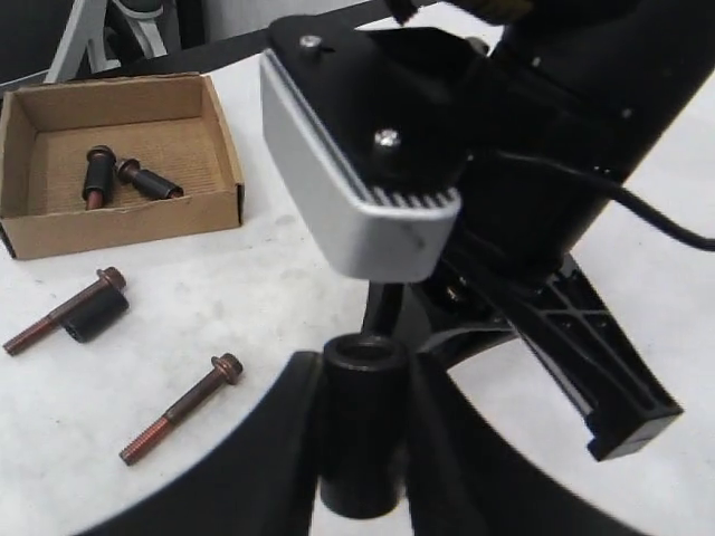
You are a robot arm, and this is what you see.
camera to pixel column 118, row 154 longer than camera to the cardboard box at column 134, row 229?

Yes

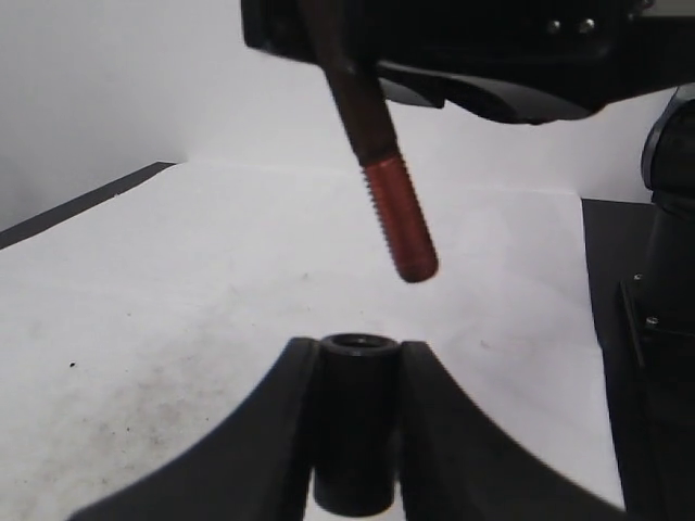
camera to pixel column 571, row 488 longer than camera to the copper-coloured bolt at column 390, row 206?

No

